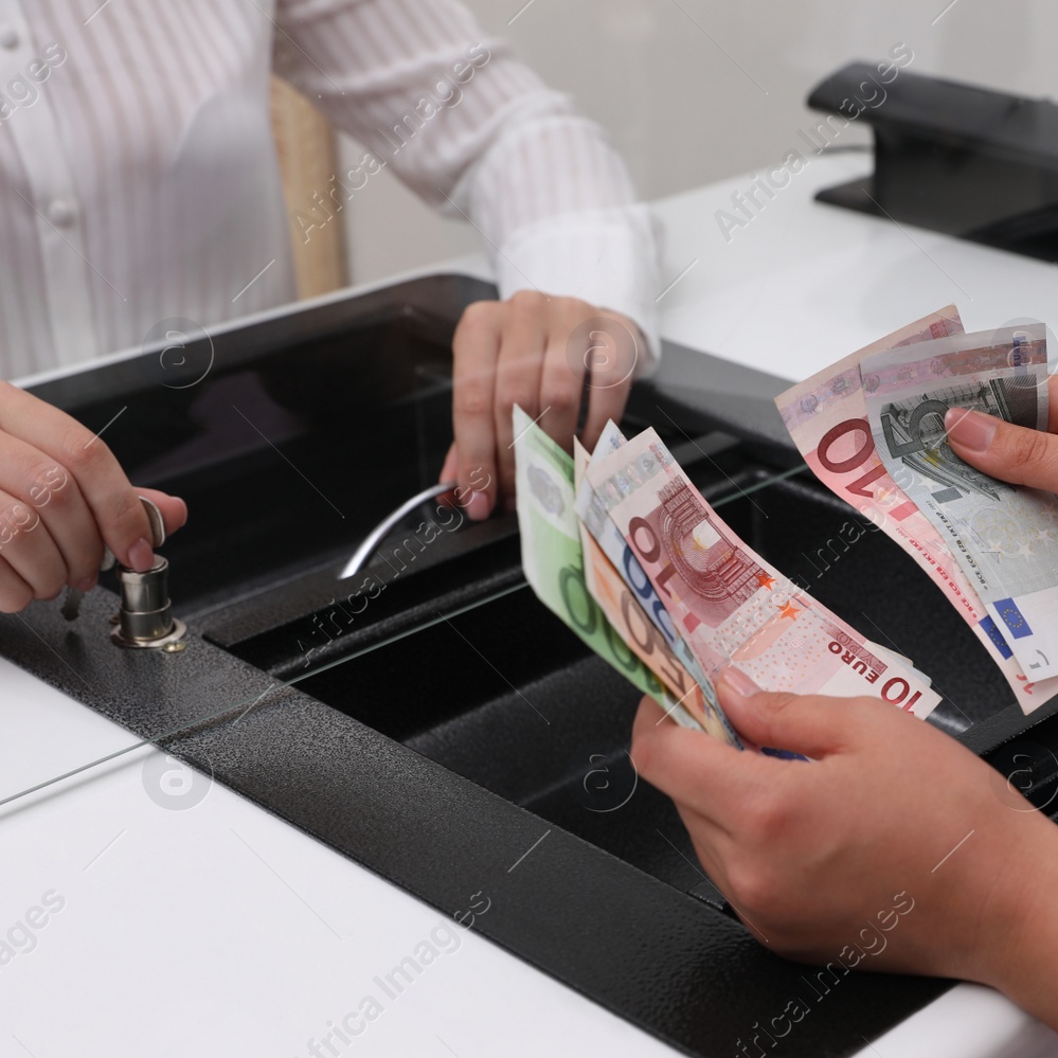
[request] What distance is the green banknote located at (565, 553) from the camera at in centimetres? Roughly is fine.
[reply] Somewhere near 69 cm.
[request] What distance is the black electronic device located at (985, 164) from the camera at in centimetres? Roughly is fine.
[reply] Somewhere near 112 cm.
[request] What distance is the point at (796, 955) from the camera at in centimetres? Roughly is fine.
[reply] Somewhere near 65 cm.
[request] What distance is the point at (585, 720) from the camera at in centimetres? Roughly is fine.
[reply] Somewhere near 86 cm.
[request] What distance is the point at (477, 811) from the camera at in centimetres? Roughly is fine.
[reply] Somewhere near 70 cm.
